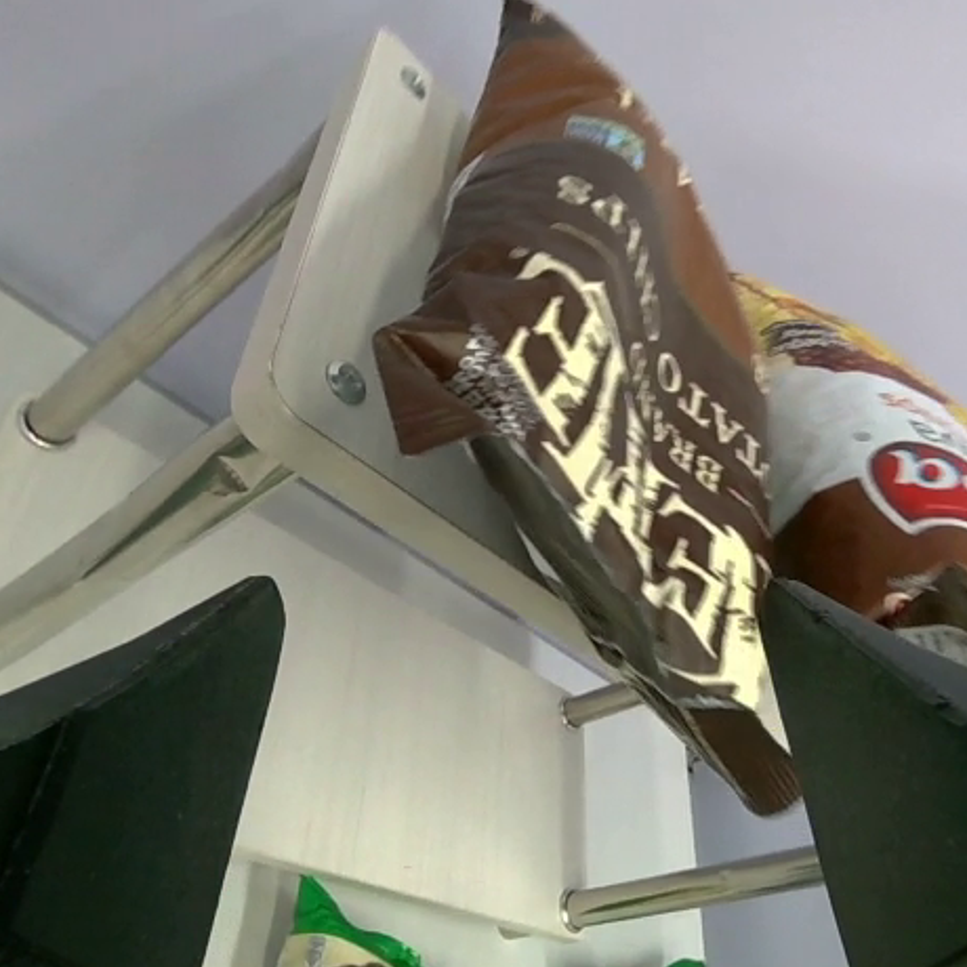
Question: Relative to the green bag at column 331, row 959, is the camera's pointing error a rightward one?
Answer: Yes

Question: If this photo were placed immediately to the right of another photo, would the green bag at column 331, row 959 be closer to the join than to this photo's outer edge?
Answer: Yes

